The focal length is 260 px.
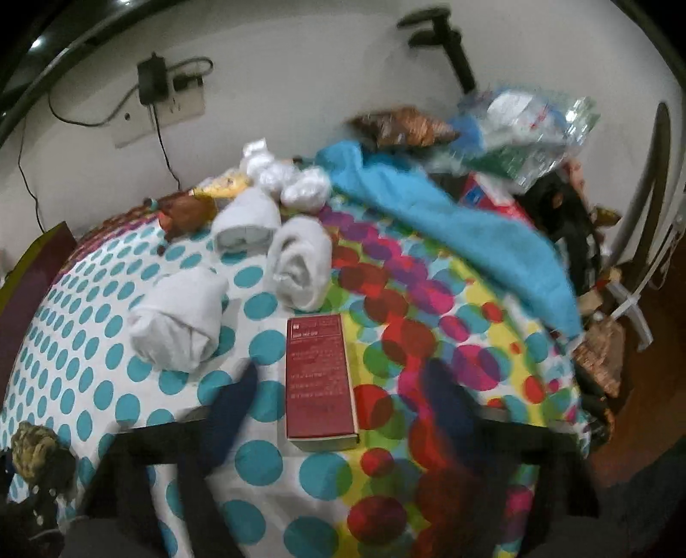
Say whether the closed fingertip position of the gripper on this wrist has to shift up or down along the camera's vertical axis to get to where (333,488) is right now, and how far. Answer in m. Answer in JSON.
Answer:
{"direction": "down", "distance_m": 0.053}

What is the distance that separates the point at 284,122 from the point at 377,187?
0.720ft

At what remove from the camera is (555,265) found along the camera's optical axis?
0.542 ft

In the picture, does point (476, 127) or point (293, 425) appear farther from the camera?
point (476, 127)

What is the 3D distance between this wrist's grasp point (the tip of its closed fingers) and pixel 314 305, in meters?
0.04

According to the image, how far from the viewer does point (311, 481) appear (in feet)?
0.32

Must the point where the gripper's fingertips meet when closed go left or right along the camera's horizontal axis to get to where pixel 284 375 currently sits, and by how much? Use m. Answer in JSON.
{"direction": "left", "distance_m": 0.033}

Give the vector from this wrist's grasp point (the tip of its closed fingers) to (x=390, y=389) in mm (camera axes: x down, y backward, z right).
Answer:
(15, -1, 25)

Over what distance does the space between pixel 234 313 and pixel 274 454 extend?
0.10 meters

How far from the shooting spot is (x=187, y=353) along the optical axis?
12.4cm

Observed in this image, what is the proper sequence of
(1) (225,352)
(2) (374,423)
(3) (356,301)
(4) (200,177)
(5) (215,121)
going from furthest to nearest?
(4) (200,177) → (5) (215,121) → (3) (356,301) → (1) (225,352) → (2) (374,423)

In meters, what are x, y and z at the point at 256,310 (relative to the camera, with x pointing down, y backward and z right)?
(0.013, -0.172, -0.058)

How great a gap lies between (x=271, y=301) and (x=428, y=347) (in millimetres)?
107

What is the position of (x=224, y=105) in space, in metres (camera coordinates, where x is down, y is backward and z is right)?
(-0.268, -0.283, -0.169)

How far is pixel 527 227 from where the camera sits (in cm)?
16.4

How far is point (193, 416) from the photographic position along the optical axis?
2.68 inches

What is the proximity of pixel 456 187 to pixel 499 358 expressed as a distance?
0.618 ft

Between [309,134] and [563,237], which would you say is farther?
[309,134]

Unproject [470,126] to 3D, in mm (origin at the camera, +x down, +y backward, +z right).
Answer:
(-215, -265, 168)

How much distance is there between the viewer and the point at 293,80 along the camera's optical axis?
0.927 ft

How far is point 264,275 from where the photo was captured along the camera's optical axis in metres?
0.20

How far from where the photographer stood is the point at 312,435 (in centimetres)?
9.0

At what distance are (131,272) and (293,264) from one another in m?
0.20

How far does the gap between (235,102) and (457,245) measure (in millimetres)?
351

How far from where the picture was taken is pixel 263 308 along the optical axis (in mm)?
173

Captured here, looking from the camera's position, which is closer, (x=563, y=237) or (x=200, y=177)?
(x=563, y=237)

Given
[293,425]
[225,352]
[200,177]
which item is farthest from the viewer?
[200,177]
